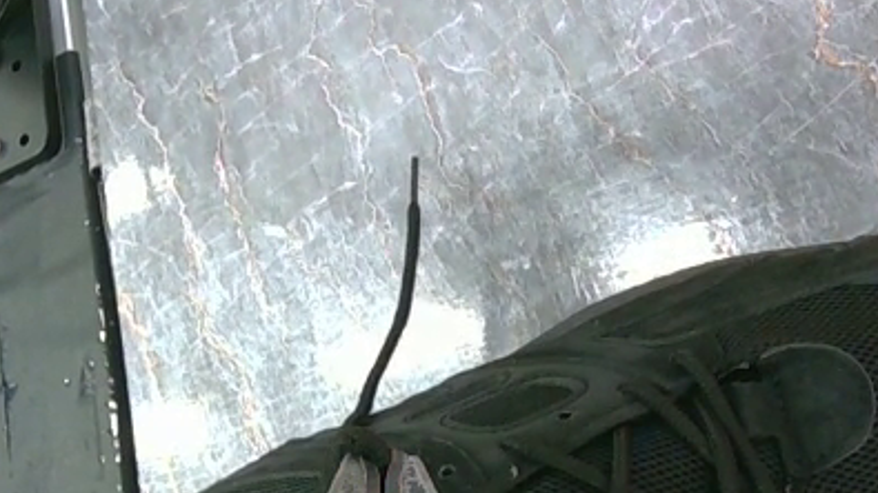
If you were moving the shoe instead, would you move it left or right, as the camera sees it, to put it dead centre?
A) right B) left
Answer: B
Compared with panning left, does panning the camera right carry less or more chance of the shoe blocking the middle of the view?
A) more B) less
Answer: A
